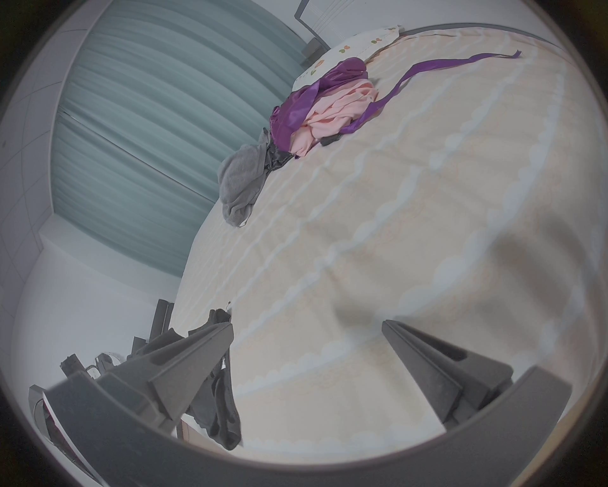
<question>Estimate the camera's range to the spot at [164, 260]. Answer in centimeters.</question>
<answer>197.2 centimeters or so.</answer>
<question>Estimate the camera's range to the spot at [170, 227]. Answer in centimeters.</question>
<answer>166.0 centimeters or so.</answer>
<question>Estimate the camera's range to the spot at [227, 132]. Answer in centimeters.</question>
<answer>118.7 centimeters or so.</answer>
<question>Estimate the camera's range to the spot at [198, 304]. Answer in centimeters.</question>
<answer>45.8 centimeters or so.</answer>
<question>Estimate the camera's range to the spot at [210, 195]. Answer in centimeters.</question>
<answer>155.0 centimeters or so.</answer>
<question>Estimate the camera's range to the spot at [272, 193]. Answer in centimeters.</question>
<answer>35.8 centimeters or so.</answer>
